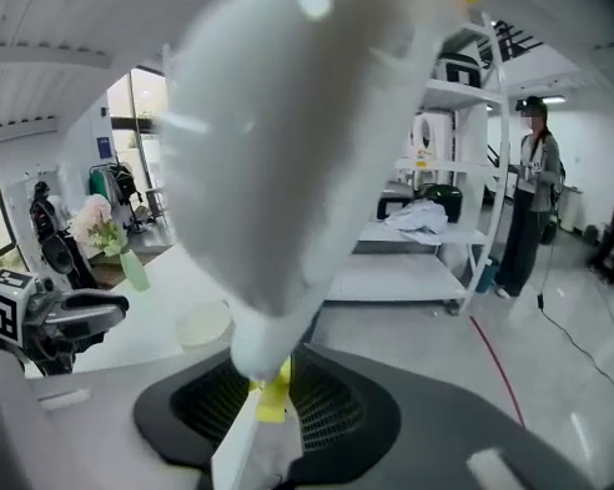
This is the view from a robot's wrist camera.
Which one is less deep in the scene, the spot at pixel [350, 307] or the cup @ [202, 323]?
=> cup @ [202, 323]
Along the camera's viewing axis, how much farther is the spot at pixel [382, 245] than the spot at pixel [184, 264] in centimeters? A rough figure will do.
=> 105
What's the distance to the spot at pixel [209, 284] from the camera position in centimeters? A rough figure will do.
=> 45
